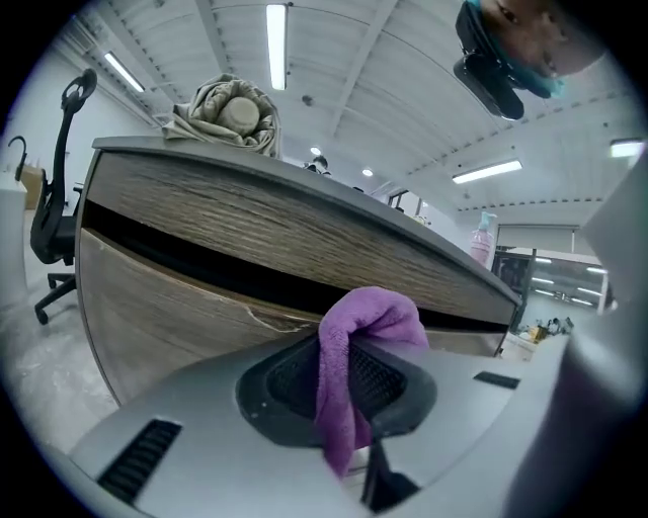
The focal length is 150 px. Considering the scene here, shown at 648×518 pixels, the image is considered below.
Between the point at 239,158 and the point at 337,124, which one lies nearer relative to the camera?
the point at 239,158

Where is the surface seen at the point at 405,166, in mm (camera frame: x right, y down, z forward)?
(1626, -1887, 2652)

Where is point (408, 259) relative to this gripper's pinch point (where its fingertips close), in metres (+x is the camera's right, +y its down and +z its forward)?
(0.059, -0.053, 0.005)

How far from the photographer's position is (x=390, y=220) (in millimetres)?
102

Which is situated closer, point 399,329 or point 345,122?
point 399,329

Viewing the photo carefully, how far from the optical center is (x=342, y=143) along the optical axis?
8.589 feet

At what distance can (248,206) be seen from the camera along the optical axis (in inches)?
3.43

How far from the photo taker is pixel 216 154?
0.241ft

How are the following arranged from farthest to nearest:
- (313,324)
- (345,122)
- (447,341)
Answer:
(345,122) → (447,341) → (313,324)

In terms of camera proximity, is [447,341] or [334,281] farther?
[447,341]

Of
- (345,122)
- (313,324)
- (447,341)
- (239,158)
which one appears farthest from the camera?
(345,122)

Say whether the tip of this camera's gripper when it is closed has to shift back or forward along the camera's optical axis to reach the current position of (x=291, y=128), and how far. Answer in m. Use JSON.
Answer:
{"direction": "forward", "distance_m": 2.411}

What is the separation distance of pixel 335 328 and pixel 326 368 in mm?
31

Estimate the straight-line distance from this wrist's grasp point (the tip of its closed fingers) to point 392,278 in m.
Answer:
0.058

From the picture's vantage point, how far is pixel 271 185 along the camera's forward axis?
0.288ft

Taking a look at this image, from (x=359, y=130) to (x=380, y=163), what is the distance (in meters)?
0.907

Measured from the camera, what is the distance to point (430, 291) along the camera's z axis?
0.126m

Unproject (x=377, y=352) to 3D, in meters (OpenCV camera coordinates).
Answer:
(0.027, 0.050, 0.072)

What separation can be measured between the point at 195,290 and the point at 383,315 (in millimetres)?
129

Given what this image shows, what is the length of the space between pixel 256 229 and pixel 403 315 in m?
0.111

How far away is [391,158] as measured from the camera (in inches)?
102.33

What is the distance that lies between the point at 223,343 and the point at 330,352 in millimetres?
83

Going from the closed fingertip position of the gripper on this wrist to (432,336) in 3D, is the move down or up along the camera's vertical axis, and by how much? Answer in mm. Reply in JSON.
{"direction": "down", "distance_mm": 33}

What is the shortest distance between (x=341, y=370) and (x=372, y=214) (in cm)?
10.7

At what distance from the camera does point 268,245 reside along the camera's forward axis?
0.304ft

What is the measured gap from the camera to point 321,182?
3.51 inches

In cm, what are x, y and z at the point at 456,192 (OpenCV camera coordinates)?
(290.3, -147.1, 265.4)
